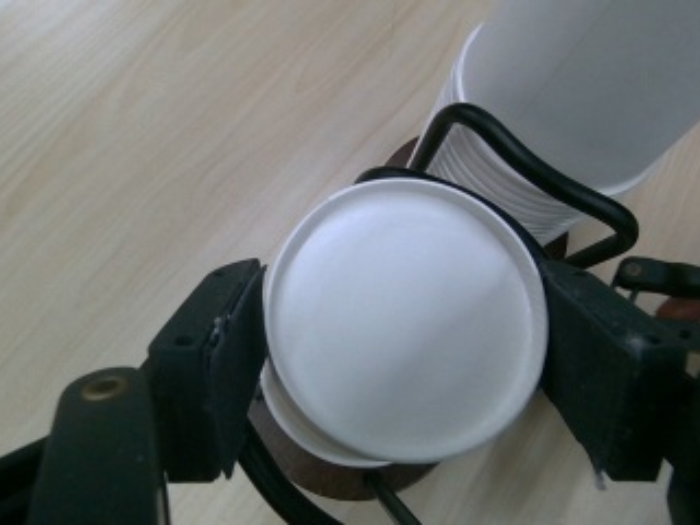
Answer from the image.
camera depth of the surface at <692, 217> ... 11 in
the surface at <591, 261> distance to camera ... 6 in
viewer distance to the surface at <20, 351> ... 9 in
farther one between the uppermost cup seen at <403, 318> and the surface at <302, 202> ... the surface at <302, 202>
